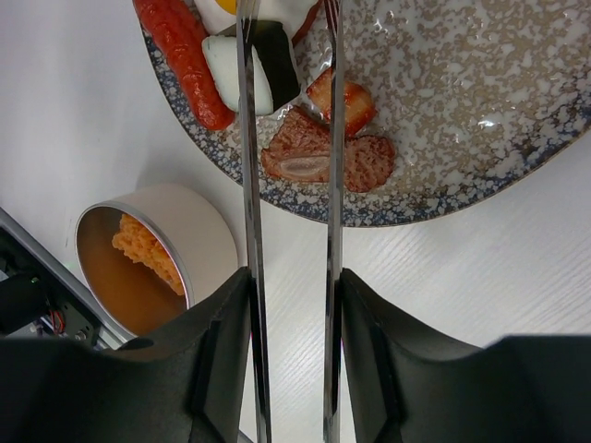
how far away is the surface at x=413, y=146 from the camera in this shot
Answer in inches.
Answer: 7.6
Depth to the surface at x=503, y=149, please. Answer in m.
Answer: 0.169
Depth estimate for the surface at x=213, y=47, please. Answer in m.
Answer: 0.185
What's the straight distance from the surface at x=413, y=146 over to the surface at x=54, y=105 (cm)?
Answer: 32.4
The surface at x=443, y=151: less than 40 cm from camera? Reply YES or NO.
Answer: YES.
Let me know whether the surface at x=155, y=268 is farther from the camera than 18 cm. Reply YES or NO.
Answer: YES.
